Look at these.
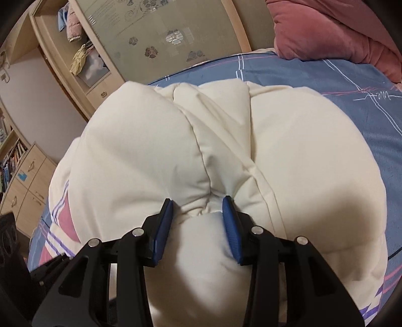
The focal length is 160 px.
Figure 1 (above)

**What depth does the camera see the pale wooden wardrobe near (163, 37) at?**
about 23.6 inches

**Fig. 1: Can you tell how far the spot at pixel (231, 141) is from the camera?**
about 4.5 inches

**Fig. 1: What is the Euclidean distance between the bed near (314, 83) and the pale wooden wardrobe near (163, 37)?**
about 29.4 inches

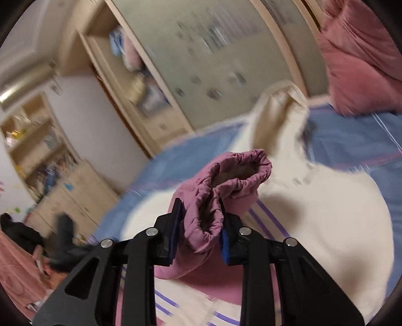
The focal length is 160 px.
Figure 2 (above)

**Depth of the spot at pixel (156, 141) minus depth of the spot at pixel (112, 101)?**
about -19.7 inches

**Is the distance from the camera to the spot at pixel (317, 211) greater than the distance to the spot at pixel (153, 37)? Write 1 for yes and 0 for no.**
0

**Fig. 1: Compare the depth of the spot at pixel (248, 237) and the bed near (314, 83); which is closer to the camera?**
the spot at pixel (248, 237)

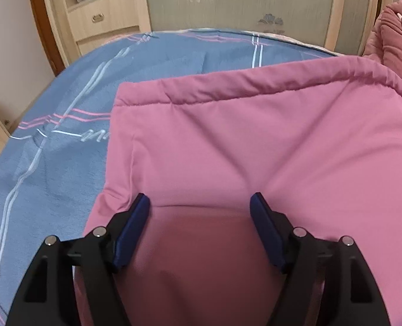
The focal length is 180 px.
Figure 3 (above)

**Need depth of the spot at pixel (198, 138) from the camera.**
about 5.2 inches

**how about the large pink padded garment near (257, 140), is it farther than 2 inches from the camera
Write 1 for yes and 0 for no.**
1

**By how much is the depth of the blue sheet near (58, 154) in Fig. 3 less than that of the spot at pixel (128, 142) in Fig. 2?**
74.6 inches

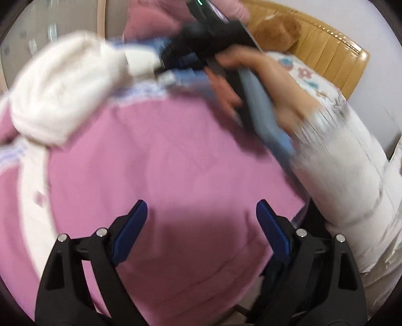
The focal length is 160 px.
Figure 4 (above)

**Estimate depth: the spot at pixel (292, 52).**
about 34.0 inches

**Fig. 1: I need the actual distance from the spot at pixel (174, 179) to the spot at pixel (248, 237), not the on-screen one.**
about 2.7 inches

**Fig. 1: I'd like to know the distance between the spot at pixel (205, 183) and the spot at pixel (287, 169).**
about 2.5 inches

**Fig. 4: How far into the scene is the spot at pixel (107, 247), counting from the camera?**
about 2.4 inches

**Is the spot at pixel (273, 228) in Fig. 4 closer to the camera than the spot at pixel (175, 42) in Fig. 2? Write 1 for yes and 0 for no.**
1

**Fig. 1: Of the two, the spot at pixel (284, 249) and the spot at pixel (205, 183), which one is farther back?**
the spot at pixel (205, 183)

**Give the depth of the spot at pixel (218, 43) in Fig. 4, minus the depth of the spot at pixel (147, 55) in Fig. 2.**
-25.2 inches

